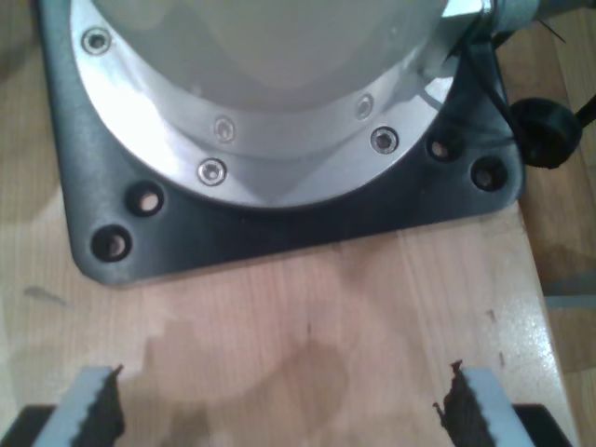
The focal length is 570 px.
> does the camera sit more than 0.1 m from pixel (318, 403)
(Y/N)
Y
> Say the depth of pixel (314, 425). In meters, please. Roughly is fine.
0.18 m
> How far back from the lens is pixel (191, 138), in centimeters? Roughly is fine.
17 cm
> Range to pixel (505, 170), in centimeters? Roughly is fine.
19 cm
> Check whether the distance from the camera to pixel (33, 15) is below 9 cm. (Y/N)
N
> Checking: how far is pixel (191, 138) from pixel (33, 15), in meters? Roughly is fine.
0.07 m
